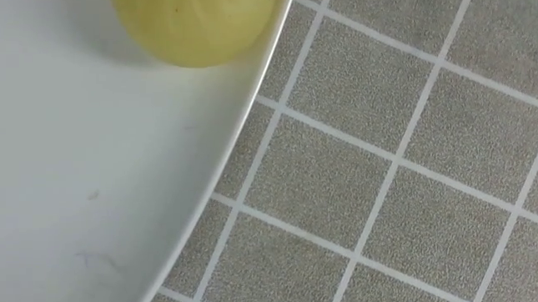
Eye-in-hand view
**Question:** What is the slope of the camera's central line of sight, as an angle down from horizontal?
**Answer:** roughly 82°

